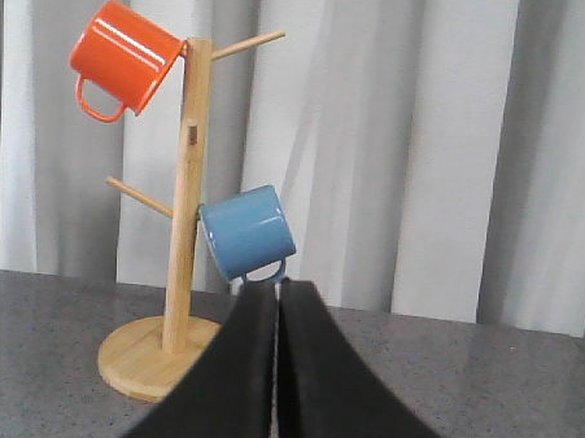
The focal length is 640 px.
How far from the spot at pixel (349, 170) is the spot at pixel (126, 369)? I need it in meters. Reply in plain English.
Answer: Straight line: 0.306 metres.
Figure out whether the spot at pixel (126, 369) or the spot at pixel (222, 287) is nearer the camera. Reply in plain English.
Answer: That would be the spot at pixel (126, 369).
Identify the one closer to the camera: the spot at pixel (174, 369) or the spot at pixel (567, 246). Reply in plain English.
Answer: The spot at pixel (174, 369) is nearer the lens.
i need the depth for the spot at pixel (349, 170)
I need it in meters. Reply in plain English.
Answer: 0.692 metres.
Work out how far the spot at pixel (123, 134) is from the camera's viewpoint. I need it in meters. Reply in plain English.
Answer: The depth is 0.690 metres.
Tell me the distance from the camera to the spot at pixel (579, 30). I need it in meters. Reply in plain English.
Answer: 0.631 metres from the camera.
